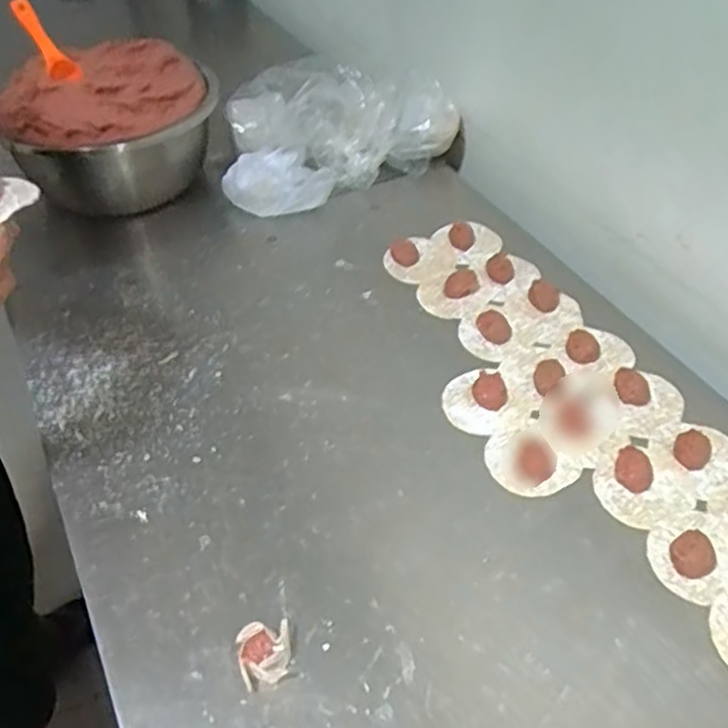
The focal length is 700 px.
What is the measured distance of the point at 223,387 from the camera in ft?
2.300

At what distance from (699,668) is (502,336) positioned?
1.173ft

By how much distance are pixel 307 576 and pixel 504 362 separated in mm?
299

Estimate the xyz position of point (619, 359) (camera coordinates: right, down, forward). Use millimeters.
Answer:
(259, -5, 708)

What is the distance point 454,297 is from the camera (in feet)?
2.558

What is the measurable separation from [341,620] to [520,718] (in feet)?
0.475

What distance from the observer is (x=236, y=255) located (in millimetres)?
850

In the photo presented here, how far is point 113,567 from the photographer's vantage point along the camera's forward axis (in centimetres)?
57.3

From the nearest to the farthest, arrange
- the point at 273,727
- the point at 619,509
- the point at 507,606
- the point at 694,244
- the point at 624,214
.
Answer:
the point at 273,727 < the point at 507,606 < the point at 619,509 < the point at 694,244 < the point at 624,214

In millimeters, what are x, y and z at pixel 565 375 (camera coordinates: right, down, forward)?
(201, 11, 696)

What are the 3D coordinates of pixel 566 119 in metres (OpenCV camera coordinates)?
(0.266, -0.320, 0.917)

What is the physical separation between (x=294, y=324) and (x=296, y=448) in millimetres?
170

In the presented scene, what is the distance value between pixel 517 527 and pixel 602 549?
0.069 meters

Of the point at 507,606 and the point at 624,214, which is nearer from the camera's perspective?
the point at 507,606

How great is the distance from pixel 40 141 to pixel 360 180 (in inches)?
15.37

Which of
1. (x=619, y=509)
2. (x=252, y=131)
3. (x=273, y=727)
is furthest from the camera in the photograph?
(x=252, y=131)

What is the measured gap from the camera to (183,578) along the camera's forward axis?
0.568 meters

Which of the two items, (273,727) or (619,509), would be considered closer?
(273,727)

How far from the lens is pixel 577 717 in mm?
486

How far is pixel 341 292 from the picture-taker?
2.633ft

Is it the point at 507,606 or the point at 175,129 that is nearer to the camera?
the point at 507,606

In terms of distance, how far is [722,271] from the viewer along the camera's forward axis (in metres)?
0.681

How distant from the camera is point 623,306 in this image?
79.7 cm
